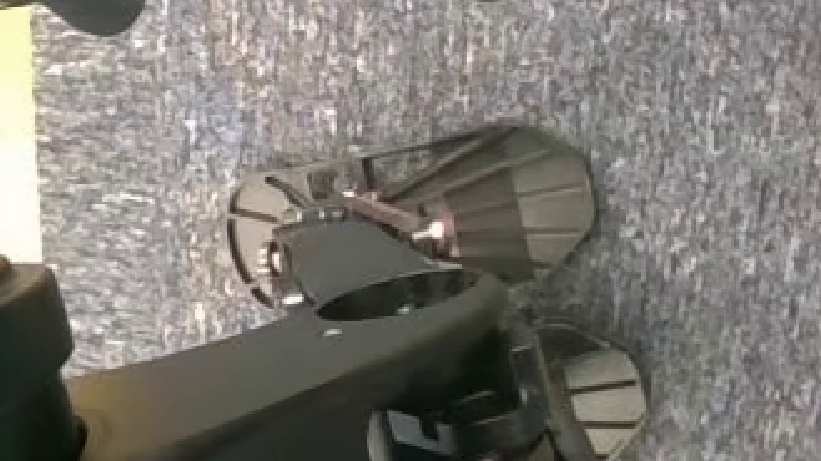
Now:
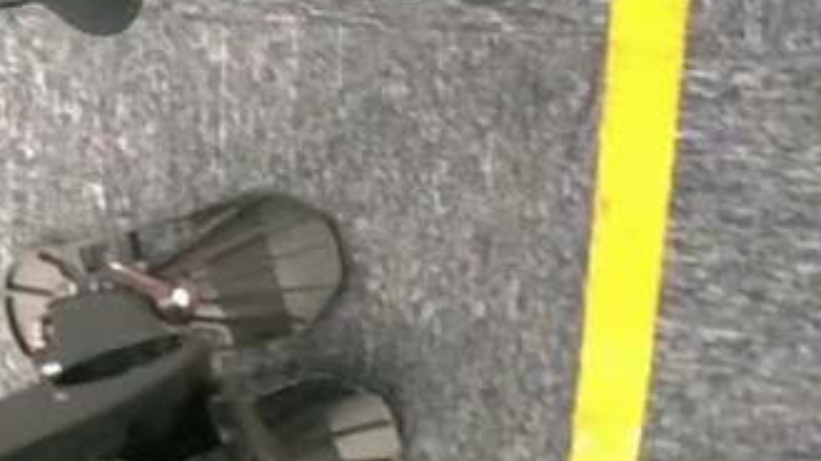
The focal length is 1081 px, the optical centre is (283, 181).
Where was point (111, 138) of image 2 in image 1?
[347, 58]
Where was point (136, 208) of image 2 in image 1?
[369, 134]
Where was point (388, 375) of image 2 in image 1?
[636, 331]
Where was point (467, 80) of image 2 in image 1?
[758, 7]
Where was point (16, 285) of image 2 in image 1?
[239, 209]
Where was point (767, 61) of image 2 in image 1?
out of view
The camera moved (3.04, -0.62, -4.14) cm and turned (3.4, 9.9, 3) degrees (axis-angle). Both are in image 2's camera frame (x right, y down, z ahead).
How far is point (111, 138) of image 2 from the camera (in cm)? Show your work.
Same point in image 1: (347, 58)
Lens distortion: small
With the camera's turn undone = (347, 58) rotated by (-3.4, -9.9, -3) degrees = (155, 124)
Parallax in x = 155 - 111 = 44 px
Pixels from centre = 155 - 283 = -128 px
Depth = (focal length * move right - pixels from centre * move ahead) / parallax = (1081 * 3.04 - (-128) * (-4.14)) / 44 = (3286.24 - 529.92) / 44 = 2756.32 / 44 = 62.6 cm
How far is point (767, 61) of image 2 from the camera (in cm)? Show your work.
Same point in image 1: out of view, so can't triangulate
Estimated depth ≈ 55.4 cm
